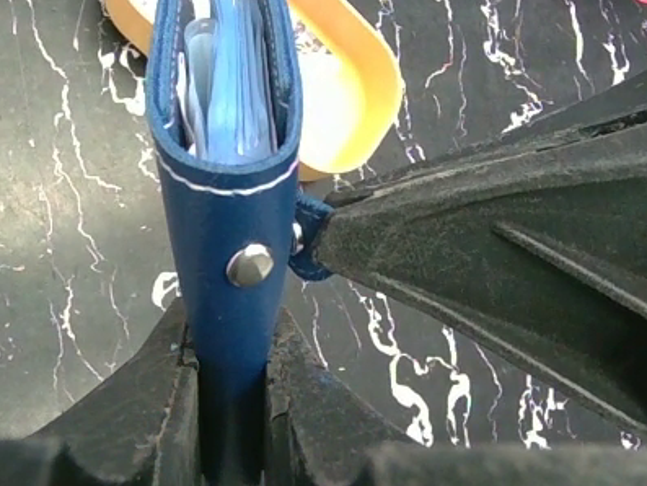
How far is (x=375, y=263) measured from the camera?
145mm

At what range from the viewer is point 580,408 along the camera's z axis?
0.563 meters

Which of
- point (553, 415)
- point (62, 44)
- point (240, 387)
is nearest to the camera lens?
point (240, 387)

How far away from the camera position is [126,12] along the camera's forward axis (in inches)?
14.44

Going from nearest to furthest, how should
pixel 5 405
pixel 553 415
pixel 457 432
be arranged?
pixel 5 405
pixel 457 432
pixel 553 415

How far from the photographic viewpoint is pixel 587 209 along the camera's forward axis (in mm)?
139

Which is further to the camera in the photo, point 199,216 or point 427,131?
point 427,131

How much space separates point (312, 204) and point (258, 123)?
5.7 centimetres

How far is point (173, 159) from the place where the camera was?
8.1 cm

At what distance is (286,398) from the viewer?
3.68 inches

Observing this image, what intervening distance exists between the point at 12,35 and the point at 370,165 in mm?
238

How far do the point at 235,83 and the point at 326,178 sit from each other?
37.1 cm

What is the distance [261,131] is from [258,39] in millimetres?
18

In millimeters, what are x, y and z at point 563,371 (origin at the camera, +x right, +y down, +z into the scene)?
(49, 27, 153)

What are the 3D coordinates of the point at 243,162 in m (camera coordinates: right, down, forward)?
(-0.010, -0.010, 0.084)

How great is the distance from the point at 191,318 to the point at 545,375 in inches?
3.29

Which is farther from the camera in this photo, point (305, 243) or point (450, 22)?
point (450, 22)

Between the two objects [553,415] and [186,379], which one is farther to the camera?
[553,415]

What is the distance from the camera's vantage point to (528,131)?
0.478 ft

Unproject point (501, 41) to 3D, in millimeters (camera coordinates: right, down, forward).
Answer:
(134, -154, 554)

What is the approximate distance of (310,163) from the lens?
40.6 cm

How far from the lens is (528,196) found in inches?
5.42
